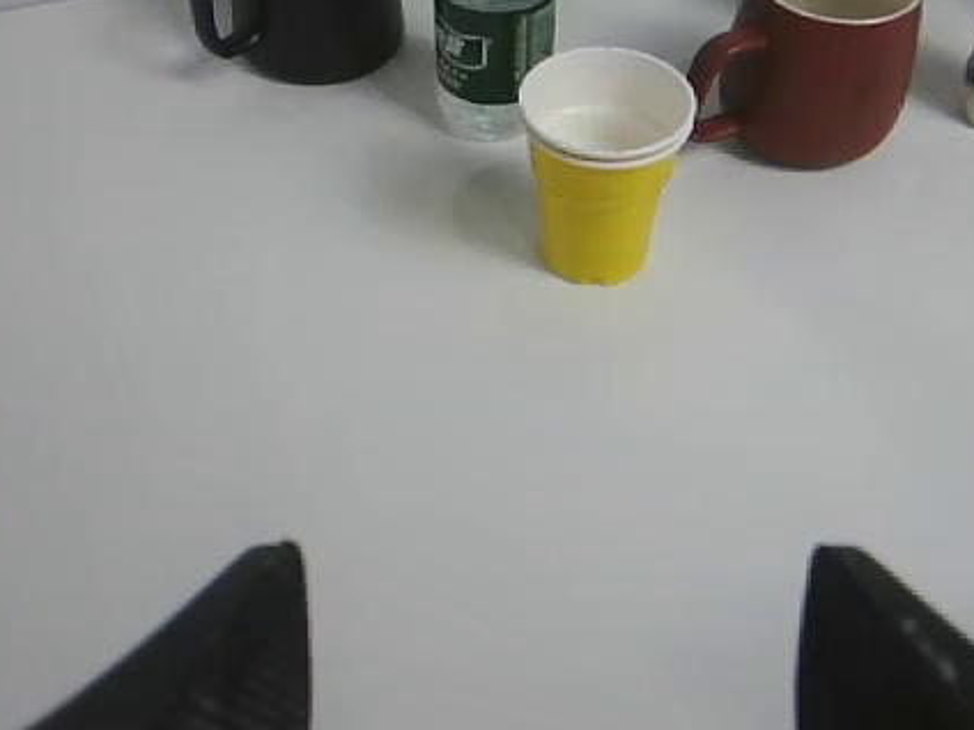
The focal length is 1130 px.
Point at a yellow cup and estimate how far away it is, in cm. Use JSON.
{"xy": [600, 166], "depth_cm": 43.4}
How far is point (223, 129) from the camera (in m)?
0.561
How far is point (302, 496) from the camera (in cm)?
41.1
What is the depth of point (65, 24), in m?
0.618
